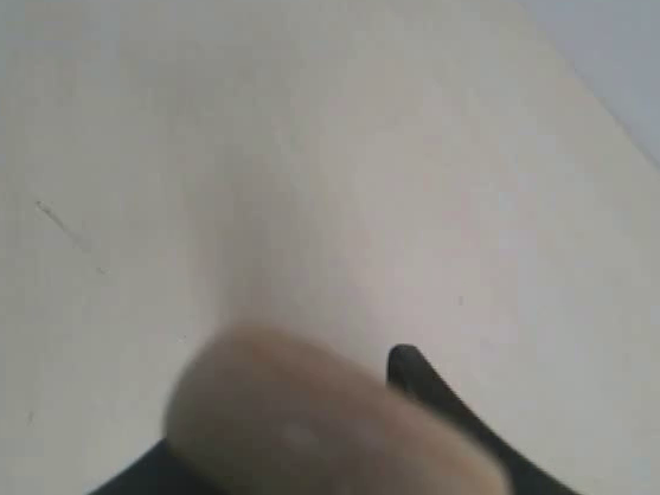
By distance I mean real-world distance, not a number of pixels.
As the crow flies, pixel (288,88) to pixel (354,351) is 20.1 cm.
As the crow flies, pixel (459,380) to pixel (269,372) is 19.6 cm.
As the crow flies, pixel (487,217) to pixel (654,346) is 10.8 cm.
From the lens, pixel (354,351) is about 28.9 cm away.
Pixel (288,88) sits 40.2 cm from the camera.
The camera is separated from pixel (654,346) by 30.5 cm.
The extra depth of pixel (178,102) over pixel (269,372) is 27.8 cm.
